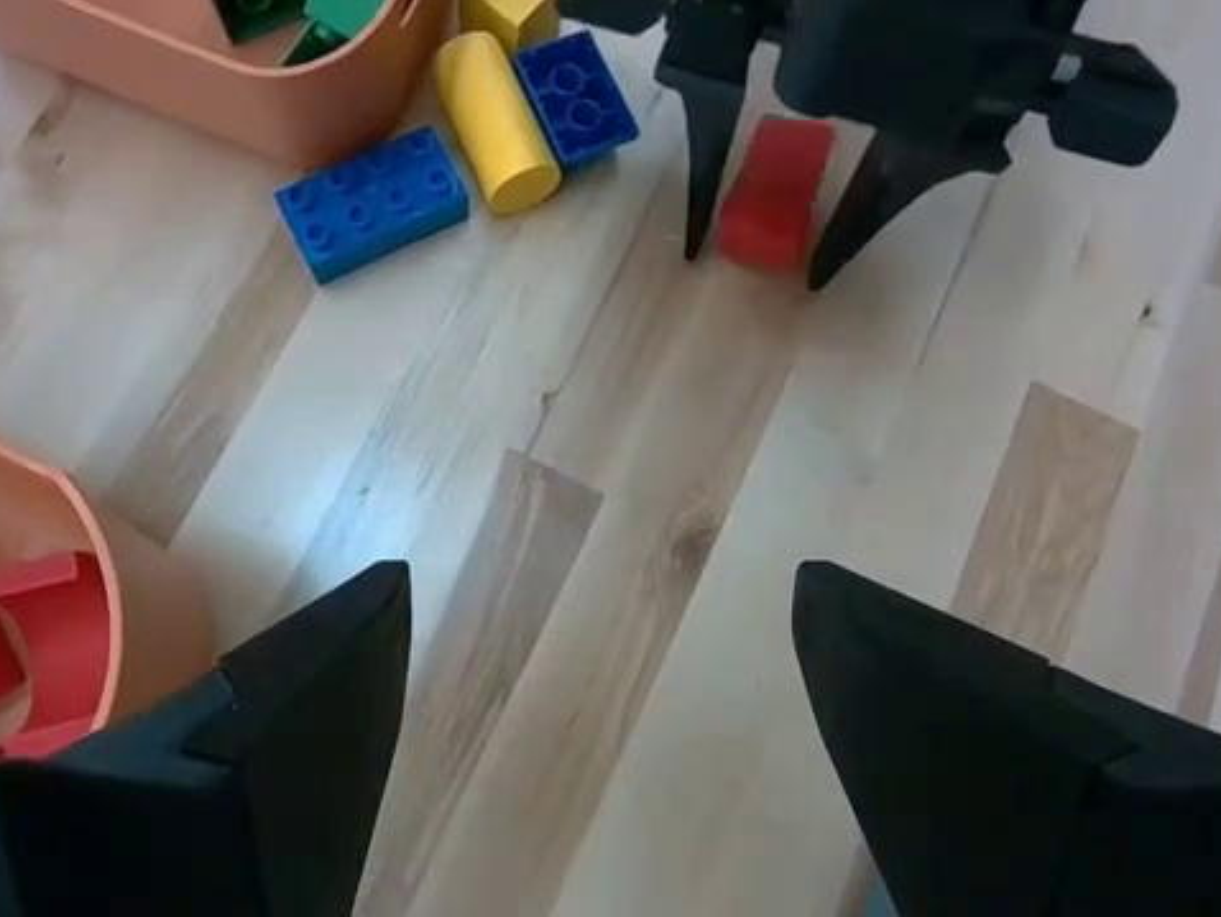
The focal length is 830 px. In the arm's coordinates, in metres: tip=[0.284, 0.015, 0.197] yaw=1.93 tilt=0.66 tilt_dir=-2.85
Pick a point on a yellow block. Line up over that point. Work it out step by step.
Yellow block: at (481, 95)
Going straight down, the gripper lands at: (527, 686)
Error right in the picture ≈ -0.020 m
Error up in the picture ≈ 0.206 m
Picture right, in the arm's axes = (cos(yaw), sin(yaw)) = (cos(1.93), sin(1.93)) = (-0.352, 0.936)
Picture up, in the arm's axes = (-sin(yaw), cos(yaw)) = (-0.936, -0.352)
Move = error right * picture right + error up * picture up = -0.020 * (-0.352, 0.936) + 0.206 * (-0.936, -0.352) = (-0.186, -0.091) m
Target = tip + move = (0.284, 0.015) + (-0.186, -0.091) = (0.098, -0.076) m
Distance to move = sqrt((-0.186)^2 + (-0.091)^2) = 0.207 m
Already lined up (within 0.02 m)? 0.207 >= 0.02, so no
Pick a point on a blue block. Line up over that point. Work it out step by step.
Blue block: at (379, 200)
Going straight down, the gripper lands at: (527, 686)
Error right in the picture ≈ -0.056 m
Error up in the picture ≈ 0.169 m
Picture right, in the arm's axes = (cos(yaw), sin(yaw)) = (cos(1.93), sin(1.93)) = (-0.352, 0.936)
Picture up, in the arm's axes = (-sin(yaw), cos(yaw)) = (-0.936, -0.352)
Move = error right * picture right + error up * picture up = -0.056 * (-0.352, 0.936) + 0.169 * (-0.936, -0.352) = (-0.138, -0.112) m
Target = tip + move = (0.284, 0.015) + (-0.138, -0.112) = (0.146, -0.097) m
Distance to move = sqrt((-0.138)^2 + (-0.112)^2) = 0.178 m
Already lined up (within 0.02 m)? 0.178 >= 0.02, so no
